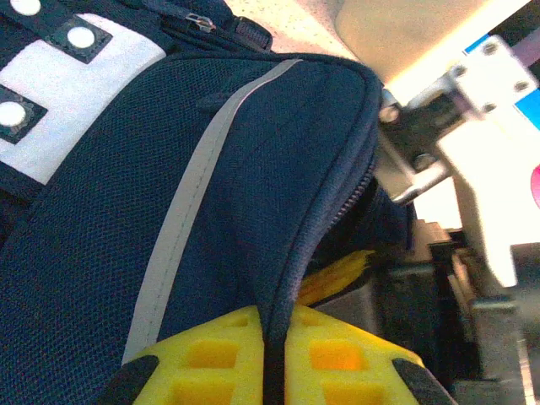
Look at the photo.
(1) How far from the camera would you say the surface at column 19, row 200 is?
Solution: approx. 15.6 cm
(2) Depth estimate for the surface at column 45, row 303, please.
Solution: approx. 13.5 cm
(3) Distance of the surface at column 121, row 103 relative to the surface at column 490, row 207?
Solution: approx. 16.3 cm
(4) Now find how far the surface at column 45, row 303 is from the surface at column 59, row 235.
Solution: approx. 2.8 cm
